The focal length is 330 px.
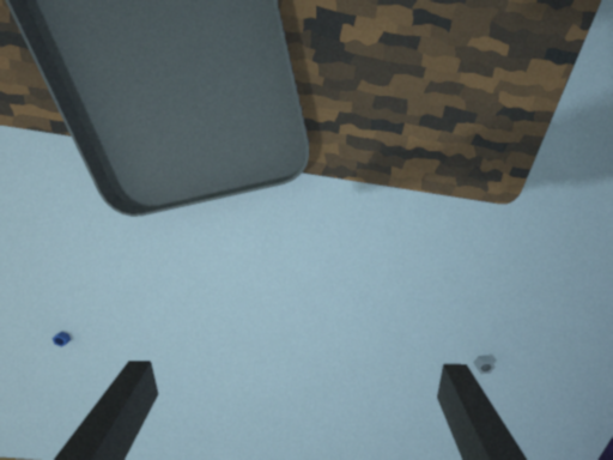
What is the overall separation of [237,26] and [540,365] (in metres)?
0.416

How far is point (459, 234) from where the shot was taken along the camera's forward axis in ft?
0.944

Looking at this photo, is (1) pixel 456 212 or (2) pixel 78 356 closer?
(1) pixel 456 212

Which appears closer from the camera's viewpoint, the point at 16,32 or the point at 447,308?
the point at 16,32

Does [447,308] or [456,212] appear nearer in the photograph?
[456,212]

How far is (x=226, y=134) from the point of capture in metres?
0.255

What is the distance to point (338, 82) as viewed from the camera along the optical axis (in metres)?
0.243

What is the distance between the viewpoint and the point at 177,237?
293 millimetres

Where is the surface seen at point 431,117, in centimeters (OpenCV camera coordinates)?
(9.4, -8.4, 25.1)

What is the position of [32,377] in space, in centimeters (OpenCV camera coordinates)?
(-29.4, 15.9, 35.9)

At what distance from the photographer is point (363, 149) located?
0.261 meters

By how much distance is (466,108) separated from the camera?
0.248 m

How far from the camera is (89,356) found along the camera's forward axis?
346 millimetres

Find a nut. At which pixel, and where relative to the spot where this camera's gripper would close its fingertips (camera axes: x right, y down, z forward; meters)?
[484, 364], offset (0.186, 0.086, 0.225)

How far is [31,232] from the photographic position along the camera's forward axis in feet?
0.961

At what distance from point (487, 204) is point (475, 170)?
32 millimetres

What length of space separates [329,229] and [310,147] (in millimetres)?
71

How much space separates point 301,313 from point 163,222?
15.1cm
